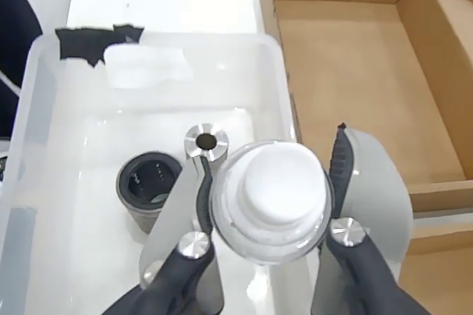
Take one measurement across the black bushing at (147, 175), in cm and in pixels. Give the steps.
Actual size ≈ 5.0 cm
Endpoints: (129, 212), (159, 152)
Size in the image = sqrt((159 - 129)^2 + (212 - 152)^2) = 67 px
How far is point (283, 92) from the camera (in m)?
0.274
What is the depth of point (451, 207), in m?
0.345
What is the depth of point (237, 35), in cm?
29.2
